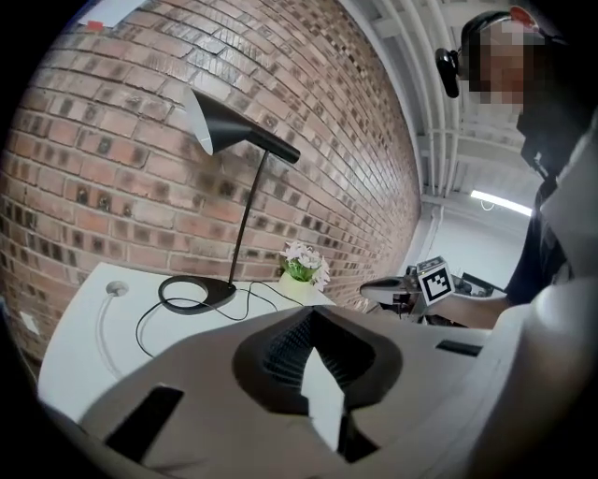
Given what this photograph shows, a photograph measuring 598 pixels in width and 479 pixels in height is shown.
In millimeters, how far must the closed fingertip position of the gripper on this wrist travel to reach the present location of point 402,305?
250

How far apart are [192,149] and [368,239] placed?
113.0cm

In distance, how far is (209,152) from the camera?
24.1 cm

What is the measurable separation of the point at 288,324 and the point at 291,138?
517 millimetres

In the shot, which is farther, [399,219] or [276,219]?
[399,219]

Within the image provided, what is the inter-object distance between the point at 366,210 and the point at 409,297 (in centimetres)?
74.6

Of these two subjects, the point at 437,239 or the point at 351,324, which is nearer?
the point at 351,324

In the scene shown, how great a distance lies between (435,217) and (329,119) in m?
3.23

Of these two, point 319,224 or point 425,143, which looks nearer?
point 319,224

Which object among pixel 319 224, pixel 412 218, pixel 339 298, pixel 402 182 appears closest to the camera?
pixel 319 224

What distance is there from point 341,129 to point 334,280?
2.855 feet

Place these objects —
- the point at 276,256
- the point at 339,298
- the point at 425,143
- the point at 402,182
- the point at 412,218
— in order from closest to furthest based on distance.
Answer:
1. the point at 276,256
2. the point at 339,298
3. the point at 402,182
4. the point at 425,143
5. the point at 412,218

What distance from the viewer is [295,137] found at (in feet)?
1.41

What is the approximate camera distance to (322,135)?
0.50 metres

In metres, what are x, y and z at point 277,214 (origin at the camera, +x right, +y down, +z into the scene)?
(-0.118, -0.067, 0.487)

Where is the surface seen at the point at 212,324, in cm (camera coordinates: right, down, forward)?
(-21.7, 20.1, 24.3)

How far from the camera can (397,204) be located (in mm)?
1337

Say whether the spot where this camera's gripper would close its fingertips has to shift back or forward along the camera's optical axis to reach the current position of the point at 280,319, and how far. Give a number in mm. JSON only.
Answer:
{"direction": "back", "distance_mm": 28}

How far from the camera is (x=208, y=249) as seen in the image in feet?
1.19

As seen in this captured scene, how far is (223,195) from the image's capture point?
35.2 centimetres

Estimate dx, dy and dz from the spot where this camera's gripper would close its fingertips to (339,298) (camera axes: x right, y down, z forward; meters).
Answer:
(0.229, 0.480, 0.966)

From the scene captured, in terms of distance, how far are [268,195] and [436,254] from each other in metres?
3.31

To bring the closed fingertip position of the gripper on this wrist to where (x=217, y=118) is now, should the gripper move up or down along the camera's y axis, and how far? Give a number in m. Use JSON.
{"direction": "up", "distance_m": 0.260}

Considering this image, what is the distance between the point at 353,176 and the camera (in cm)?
70.3

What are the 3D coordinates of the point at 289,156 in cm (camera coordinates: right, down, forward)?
(-5.9, -21.3, 35.9)

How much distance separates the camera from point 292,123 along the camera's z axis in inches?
16.00

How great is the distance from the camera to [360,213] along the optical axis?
860 mm
